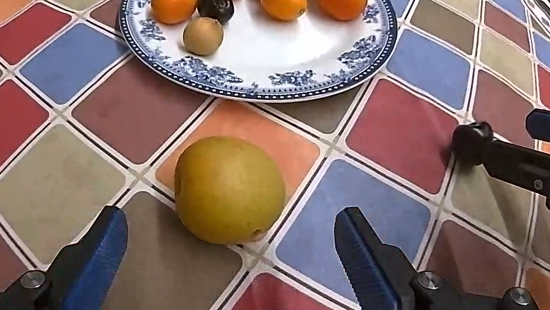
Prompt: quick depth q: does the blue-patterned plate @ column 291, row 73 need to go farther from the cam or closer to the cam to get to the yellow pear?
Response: closer

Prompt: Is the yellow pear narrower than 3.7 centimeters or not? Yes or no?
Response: No

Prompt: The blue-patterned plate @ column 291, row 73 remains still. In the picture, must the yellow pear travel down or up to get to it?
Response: up

